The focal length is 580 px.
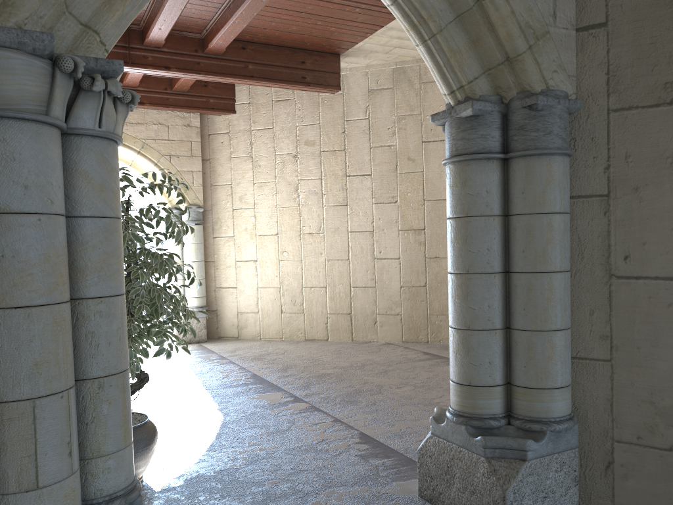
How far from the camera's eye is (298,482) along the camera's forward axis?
294 cm

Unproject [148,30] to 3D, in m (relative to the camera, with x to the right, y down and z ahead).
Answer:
(-1.70, -2.25, 5.26)

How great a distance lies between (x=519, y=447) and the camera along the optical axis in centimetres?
227

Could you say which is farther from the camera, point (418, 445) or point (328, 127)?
point (328, 127)

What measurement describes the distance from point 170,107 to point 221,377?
360cm

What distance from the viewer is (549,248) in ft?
7.50

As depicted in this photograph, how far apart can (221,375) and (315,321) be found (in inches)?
80.9

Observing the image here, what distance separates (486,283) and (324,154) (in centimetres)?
514

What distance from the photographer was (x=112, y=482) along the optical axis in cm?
172

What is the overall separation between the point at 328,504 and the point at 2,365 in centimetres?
169

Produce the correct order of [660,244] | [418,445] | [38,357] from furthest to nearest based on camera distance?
[418,445]
[660,244]
[38,357]

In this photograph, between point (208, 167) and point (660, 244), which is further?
point (208, 167)

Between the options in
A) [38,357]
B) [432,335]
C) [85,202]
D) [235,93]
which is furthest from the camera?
[235,93]

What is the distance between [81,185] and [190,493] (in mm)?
1780

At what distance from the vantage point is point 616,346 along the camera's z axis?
2.39 meters

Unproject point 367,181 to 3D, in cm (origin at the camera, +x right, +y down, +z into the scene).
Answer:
(38, -119, 706)

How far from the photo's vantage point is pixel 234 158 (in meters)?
7.56

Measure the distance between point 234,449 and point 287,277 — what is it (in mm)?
4123

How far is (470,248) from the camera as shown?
237 centimetres

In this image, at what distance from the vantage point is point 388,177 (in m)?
6.98

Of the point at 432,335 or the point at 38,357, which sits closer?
the point at 38,357

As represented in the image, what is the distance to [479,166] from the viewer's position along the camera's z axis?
2339mm

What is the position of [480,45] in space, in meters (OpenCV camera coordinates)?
(0.56, -0.91, 2.27)
